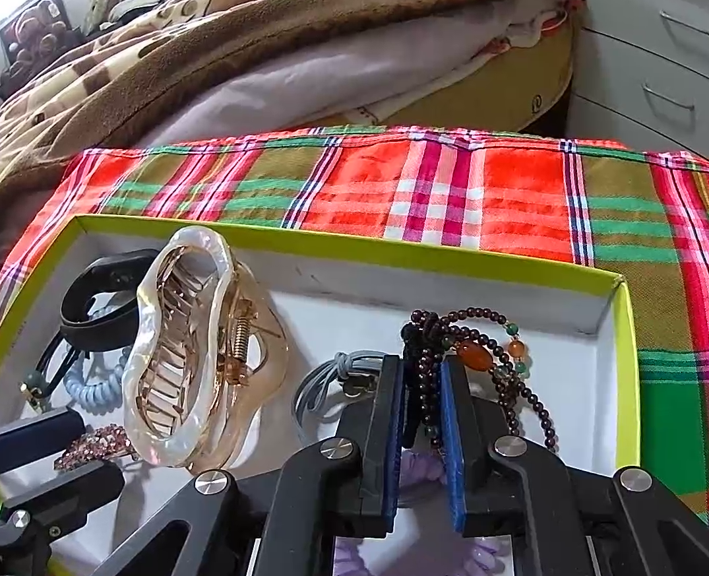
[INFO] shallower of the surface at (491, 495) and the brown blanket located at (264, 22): the surface at (491, 495)
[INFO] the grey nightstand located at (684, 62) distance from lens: 40.0 cm
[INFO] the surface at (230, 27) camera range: 40.6 cm
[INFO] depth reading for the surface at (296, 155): 22.8 cm
